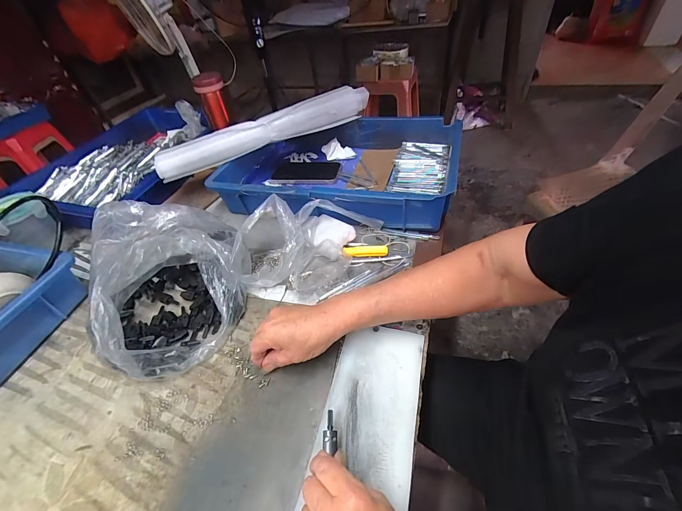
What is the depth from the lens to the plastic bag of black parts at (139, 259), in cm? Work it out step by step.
Opposite edges: (164, 203), (164, 377)
True span across the line of sight ≈ 23.5 cm
Span in the image = 377 - 203 = 174 px
Focal length ≈ 310 px
Distance = focal length × true span / span in the image = 310 × 23.5 / 174 = 41.9 cm
